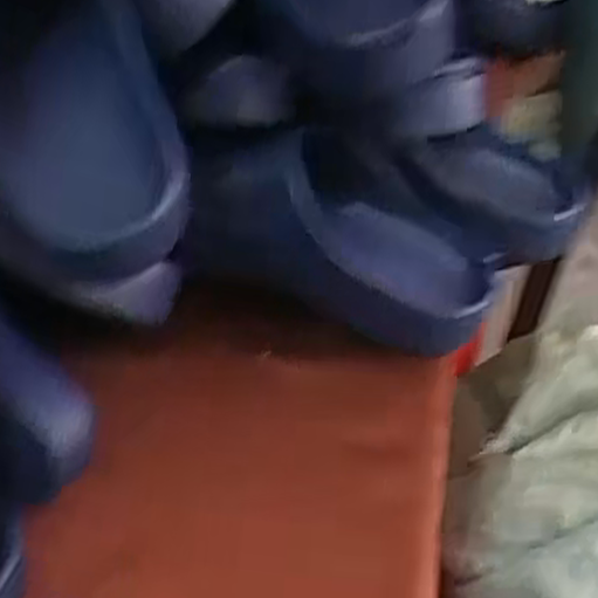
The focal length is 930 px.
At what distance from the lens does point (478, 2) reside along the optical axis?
873mm

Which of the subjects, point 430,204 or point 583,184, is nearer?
point 430,204

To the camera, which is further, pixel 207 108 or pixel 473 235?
pixel 473 235

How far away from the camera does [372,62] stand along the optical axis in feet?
1.667

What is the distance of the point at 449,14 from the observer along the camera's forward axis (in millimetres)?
514

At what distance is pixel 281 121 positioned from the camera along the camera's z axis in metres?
0.575

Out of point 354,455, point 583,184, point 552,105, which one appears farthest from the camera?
point 552,105

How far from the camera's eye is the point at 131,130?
436 millimetres

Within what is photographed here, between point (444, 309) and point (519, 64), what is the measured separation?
1.479 feet

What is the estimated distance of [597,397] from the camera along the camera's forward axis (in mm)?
906

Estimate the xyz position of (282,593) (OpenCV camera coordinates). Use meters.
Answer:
(-0.009, 0.165, 0.517)

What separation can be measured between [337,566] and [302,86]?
282mm

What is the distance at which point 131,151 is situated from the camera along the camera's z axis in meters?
0.437

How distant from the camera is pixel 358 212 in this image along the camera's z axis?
647 mm

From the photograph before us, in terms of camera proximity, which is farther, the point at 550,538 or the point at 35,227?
the point at 550,538

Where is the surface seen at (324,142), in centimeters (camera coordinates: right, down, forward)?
(1.6, -10.1, 60.6)

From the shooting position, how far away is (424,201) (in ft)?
2.202

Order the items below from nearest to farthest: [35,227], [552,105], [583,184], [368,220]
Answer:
[35,227] → [368,220] → [583,184] → [552,105]

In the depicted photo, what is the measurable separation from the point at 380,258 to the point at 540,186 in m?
0.253

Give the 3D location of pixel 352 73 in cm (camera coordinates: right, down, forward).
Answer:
(2.9, -12.4, 52.0)

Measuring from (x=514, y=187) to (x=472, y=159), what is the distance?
68mm

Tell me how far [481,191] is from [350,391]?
25.5 cm

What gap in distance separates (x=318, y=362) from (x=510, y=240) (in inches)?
7.41
